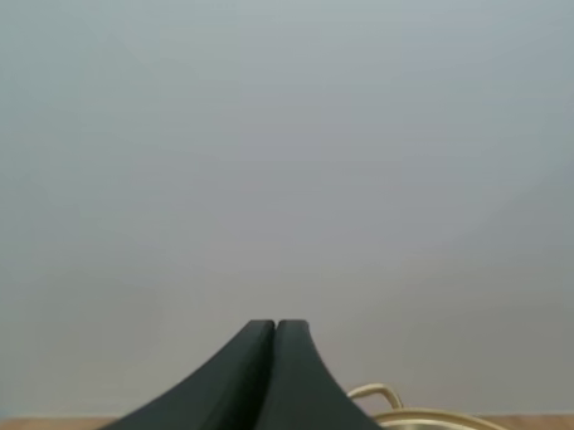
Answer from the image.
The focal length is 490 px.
What distance separates the point at x=416, y=356 from the camera, in centimeters? Digits only.
48.3

What distance separates the point at x=437, y=270 from the camera, in centimeters? Digits only.
46.7

What distance separates the point at x=495, y=239 from the camera, in centimeters? Digits only.
45.7

What distance separates the point at x=395, y=322 from the camera, in centimeters? Digits only.
47.9

What distance separates the point at x=392, y=185 from the camera, in centimeters? Digits only.
45.7

What distance separates the point at x=429, y=77 from the camera, in centimeters? Digits only.
43.7

For this image, determine the depth of the point at x=345, y=28. Measure in centimeters. Digits only.
43.4

